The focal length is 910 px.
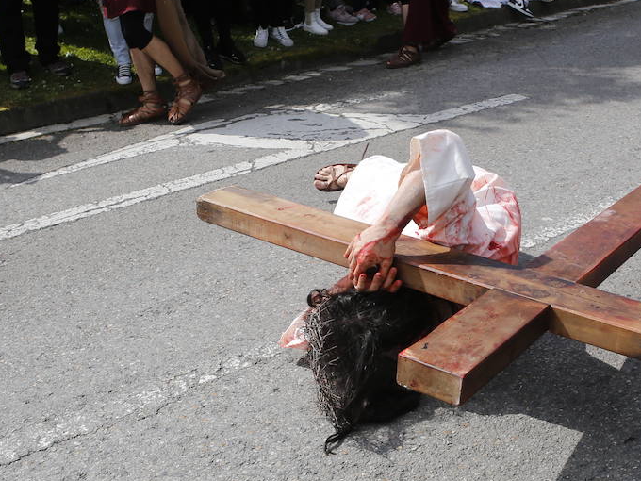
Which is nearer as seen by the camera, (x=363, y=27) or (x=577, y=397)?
(x=577, y=397)

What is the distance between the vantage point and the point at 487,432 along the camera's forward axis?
8.33 ft

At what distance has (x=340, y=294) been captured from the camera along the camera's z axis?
2.47 m

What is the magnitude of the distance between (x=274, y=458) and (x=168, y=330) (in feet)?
2.91

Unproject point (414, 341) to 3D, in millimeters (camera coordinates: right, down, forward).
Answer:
(268, 288, 2576)

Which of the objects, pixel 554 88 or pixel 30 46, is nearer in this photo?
pixel 554 88

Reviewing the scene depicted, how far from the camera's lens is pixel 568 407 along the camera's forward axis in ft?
8.55

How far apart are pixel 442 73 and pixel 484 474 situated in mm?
5182

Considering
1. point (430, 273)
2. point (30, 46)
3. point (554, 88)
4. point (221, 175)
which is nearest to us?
point (430, 273)

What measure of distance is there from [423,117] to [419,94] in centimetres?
71

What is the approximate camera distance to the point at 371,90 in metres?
6.73

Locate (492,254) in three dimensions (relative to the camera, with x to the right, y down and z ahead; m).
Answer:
(0.53, 0.04, 2.74)

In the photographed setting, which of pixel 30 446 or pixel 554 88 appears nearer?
pixel 30 446

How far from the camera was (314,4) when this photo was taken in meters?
8.28

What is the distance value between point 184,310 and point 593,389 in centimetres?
150

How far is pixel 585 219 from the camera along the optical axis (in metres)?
3.92

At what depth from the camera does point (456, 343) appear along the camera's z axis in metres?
2.00

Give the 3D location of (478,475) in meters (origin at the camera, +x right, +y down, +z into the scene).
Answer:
(0.41, 0.62, 2.37)

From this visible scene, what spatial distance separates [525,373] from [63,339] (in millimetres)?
1585

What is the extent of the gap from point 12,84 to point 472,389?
5.47 m

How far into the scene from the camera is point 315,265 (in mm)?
3671

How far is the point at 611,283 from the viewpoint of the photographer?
10.7 feet

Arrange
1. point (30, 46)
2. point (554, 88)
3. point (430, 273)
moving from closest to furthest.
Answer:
point (430, 273) → point (554, 88) → point (30, 46)
